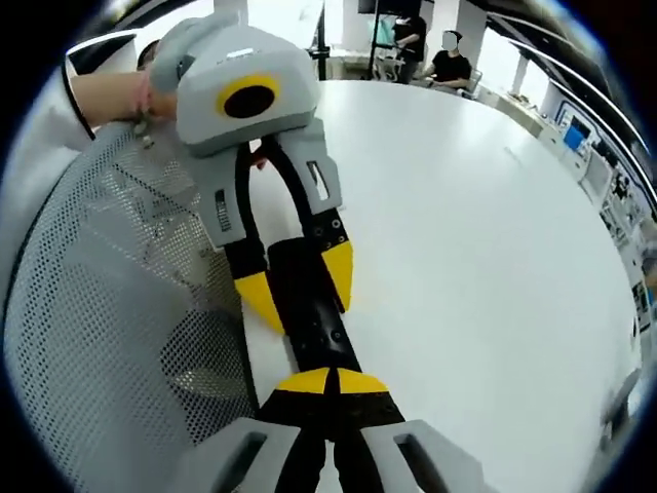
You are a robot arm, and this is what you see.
At what distance from the camera does the point at <407, 348> appear? A rough figure will do. -> Around 15 cm.
How far is the point at <420, 102> from me, looking through this camera? A rough figure will do. -> Around 44 cm.
Let me know the depth of the point at <421, 112>. A rough figure will do. -> Around 38 cm.
How far back is the point at <386, 203> relative to the point at <354, 258>, as seen by the camera? A rough figure will do. -> Around 3 cm.
Which is closer to where the photo was taken from, the point at <379, 228> or the point at <263, 357>? -> The point at <263, 357>.
dist the point at <379, 228> to the point at <420, 102>? A rough figure will do. -> Around 52 cm.
